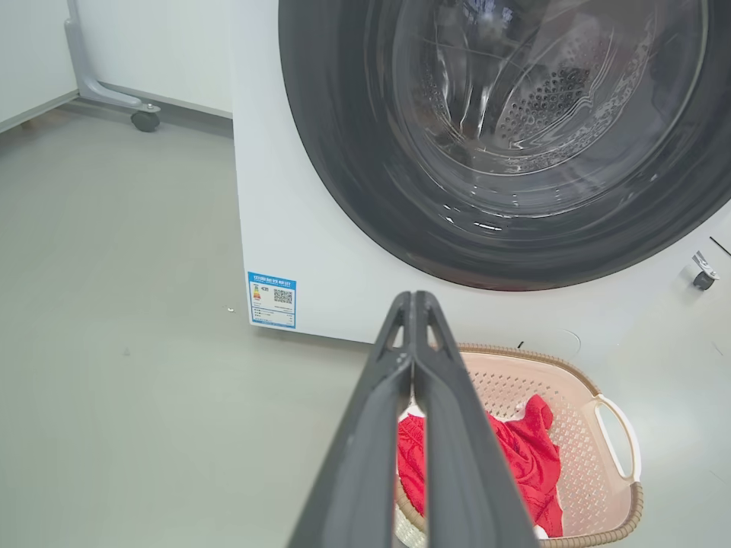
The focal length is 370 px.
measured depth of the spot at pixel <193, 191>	92 centimeters
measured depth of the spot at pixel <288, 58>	35 centimeters
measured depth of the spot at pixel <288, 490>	46 centimeters
